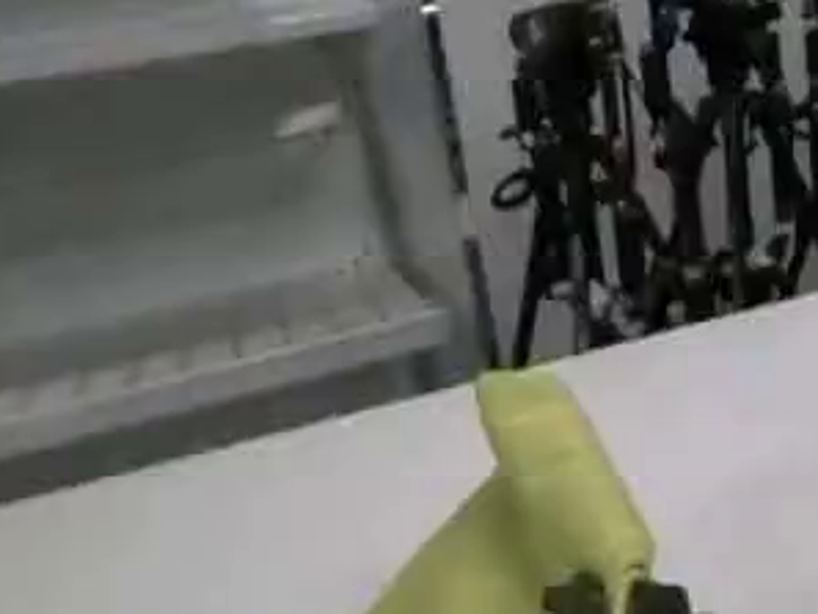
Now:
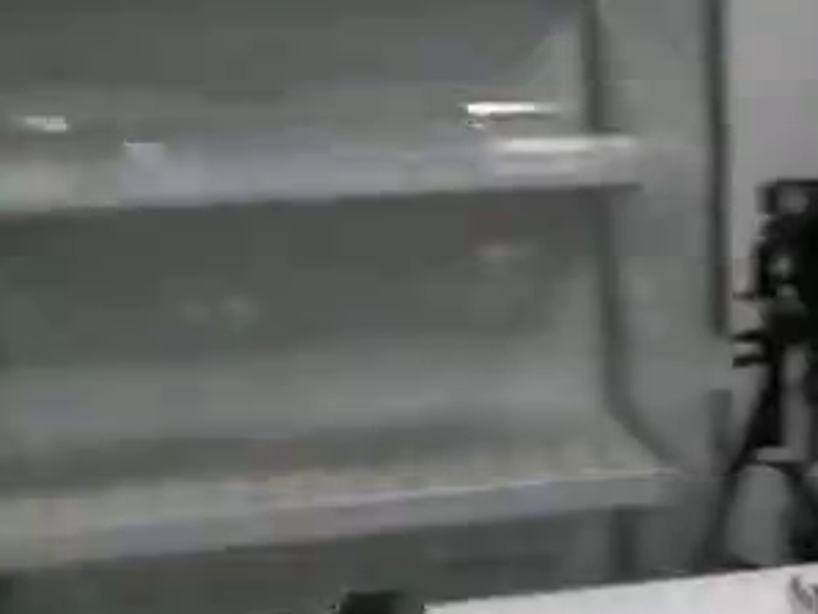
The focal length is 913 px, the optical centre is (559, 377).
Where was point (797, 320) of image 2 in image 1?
[557, 152]
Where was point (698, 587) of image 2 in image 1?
[415, 408]
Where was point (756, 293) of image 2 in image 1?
[517, 129]
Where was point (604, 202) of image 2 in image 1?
[354, 54]
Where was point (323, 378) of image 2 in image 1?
[88, 277]
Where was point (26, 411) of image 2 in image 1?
out of view
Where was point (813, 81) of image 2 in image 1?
out of view
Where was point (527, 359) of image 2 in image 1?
[303, 228]
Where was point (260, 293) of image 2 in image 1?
out of view
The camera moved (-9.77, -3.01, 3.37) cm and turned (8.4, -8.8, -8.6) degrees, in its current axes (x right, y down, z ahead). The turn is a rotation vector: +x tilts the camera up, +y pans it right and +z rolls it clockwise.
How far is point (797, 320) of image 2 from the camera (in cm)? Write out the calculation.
In image 1: (557, 152)
Lens distortion: small
With the camera's turn undone = (557, 152) rotated by (-8.4, 8.8, 8.6) degrees = (720, 300)
Parallax in x = 720 - 797 = -77 px
Pixels from centre = 720 - 559 = 161 px
Depth = (focal length * move right - pixels from centre * move ahead) / parallax = (913 * (-9.77) - 161 * 3.37) / (-77) = (-8920.01 - 542.57) / (-77) = -9462.58 / (-77) = 122.9 cm
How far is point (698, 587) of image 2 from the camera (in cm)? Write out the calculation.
In image 1: (415, 408)
Lens distortion: small
With the camera's turn undone = (415, 408) rotated by (-8.4, 8.8, 8.6) degrees = (542, 531)
Parallax in x = 542 - 698 = -156 px
Pixels from centre = 542 - 559 = -17 px
Depth = (focal length * move right - pixels from centre * move ahead) / parallax = (913 * (-9.77) - (-17) * 3.37) / (-156) = (-8920.01 - (-57.29)) / (-156) = -8862.72 / (-156) = 56.8 cm
